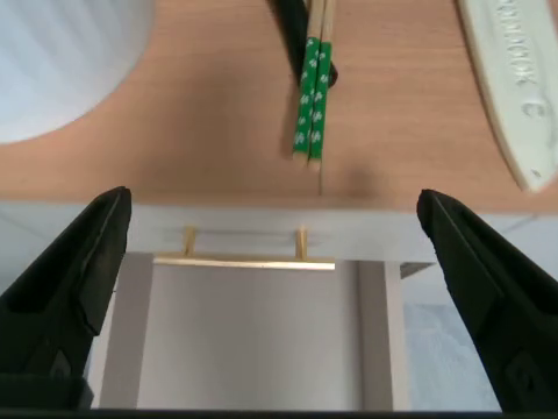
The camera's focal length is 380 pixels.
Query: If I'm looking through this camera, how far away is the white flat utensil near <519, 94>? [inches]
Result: Roughly 8.3in from the viewpoint.
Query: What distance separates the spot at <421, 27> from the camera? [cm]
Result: Roughly 23.9cm from the viewpoint.
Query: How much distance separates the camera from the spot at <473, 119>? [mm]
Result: 218mm from the camera.
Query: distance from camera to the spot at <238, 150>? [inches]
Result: 8.4in, roughly.
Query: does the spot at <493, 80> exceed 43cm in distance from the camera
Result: Nope
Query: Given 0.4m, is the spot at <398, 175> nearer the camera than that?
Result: Yep
